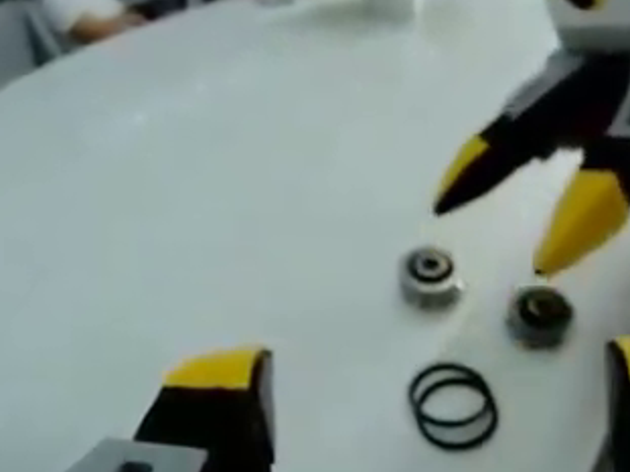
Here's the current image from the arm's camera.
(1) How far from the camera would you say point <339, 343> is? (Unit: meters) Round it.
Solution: Its depth is about 0.26 meters.
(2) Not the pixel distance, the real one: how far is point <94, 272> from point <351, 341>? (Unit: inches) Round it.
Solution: Looks like 9 inches.
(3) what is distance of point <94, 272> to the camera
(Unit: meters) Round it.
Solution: About 0.33 meters.
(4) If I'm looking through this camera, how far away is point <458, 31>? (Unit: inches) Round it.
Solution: I'd say 28 inches.
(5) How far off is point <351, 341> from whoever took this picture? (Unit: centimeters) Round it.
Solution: About 26 centimeters from the camera.
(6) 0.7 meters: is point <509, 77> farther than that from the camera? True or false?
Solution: False.
